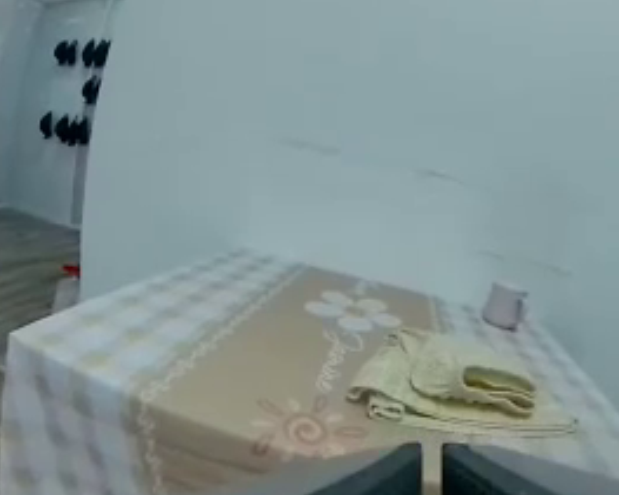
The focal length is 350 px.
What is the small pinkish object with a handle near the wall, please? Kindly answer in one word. Mug
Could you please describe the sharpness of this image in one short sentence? The image is rather soft and blurry, with little fine detail.
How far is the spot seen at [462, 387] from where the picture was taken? Approx. 12.9 inches.
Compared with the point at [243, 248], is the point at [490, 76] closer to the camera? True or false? True.
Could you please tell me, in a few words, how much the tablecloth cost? Can't tell from the photo.
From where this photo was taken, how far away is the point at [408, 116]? Approx. 30.6 inches.
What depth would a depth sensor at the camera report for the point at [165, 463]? Approx. 13.1 inches.
